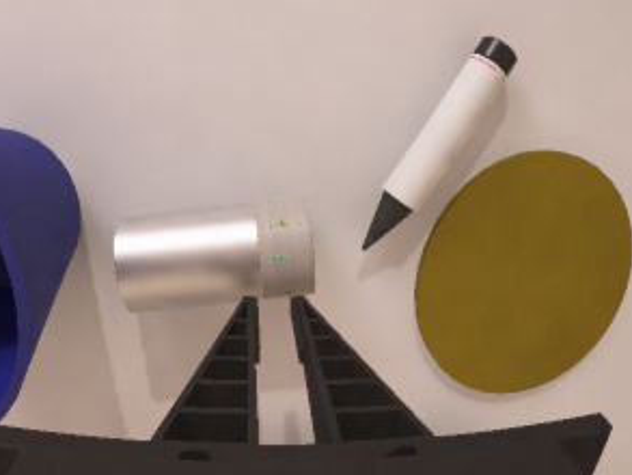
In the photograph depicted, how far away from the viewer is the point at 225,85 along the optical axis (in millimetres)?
175

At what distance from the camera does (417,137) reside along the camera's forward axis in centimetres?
18.2

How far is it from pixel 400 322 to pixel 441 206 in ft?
0.158

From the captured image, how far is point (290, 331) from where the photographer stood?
0.204 metres

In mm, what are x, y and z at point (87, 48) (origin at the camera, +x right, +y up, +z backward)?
(-78, 65, -165)

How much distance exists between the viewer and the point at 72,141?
0.567 ft

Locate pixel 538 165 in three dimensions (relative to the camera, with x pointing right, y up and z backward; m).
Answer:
(0.086, 0.026, -0.194)

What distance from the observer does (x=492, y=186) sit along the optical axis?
0.194 meters

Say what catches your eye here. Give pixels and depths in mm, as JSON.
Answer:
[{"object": "marker", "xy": [443, 134], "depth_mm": 175}, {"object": "coaster", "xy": [523, 270], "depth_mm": 205}, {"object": "battery", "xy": [214, 255], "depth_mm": 158}]

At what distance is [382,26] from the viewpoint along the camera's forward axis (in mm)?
176

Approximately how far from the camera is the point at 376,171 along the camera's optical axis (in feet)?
0.625

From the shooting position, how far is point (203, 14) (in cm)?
16.7
